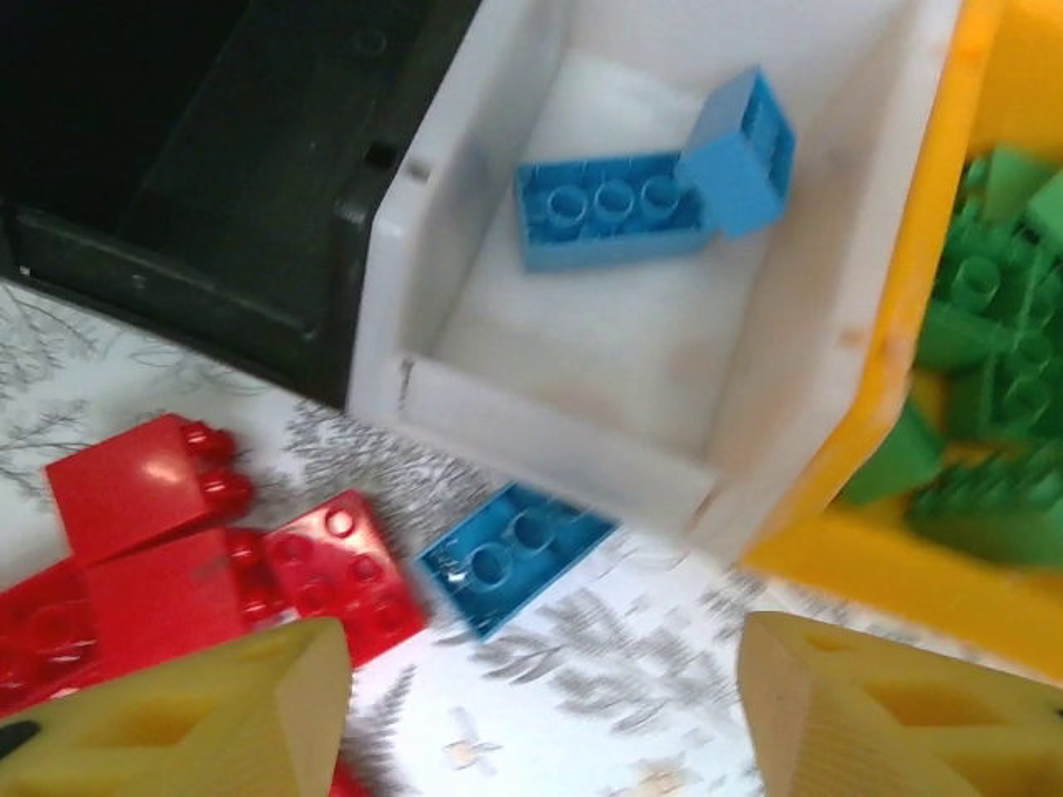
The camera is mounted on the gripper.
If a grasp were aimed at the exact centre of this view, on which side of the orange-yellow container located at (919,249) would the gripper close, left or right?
left

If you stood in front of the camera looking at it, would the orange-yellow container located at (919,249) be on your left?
yes

